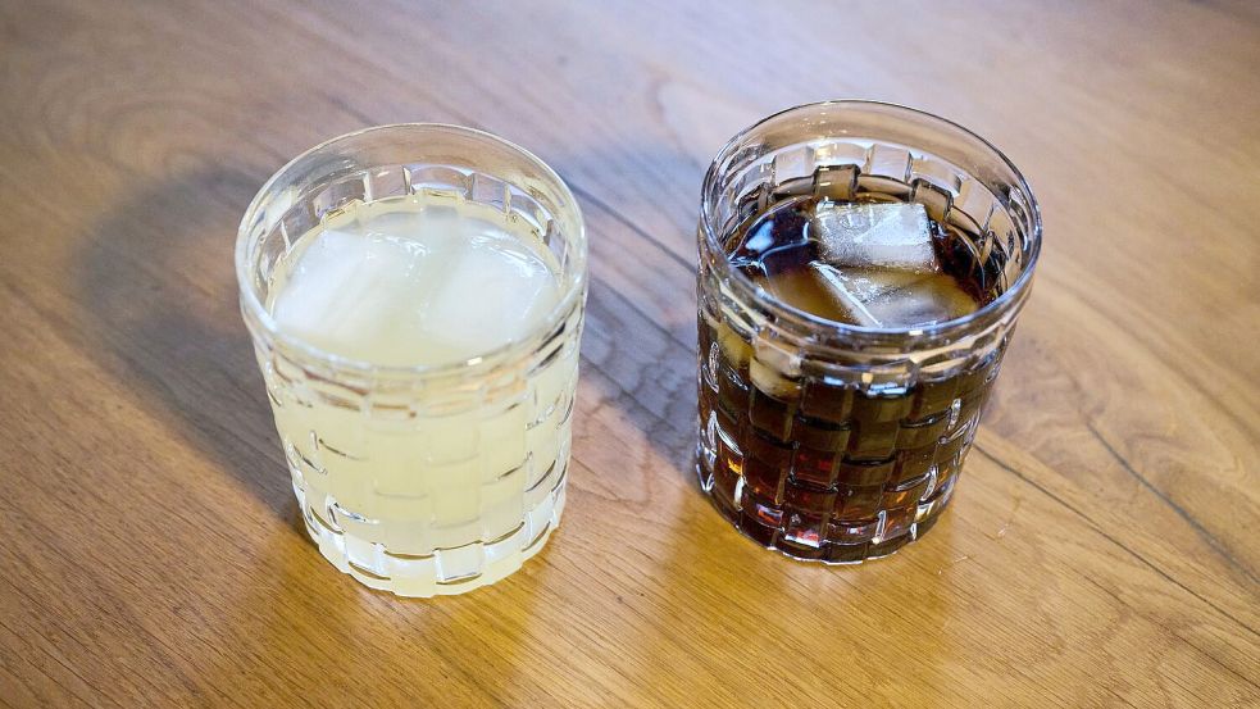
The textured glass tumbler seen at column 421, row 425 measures 8 cm across.
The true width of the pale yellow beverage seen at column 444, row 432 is 7 cm.
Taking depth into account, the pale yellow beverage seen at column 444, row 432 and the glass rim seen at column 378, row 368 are 3 cm apart.
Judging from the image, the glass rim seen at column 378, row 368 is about 8 cm long.
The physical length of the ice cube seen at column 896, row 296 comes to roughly 4 cm.
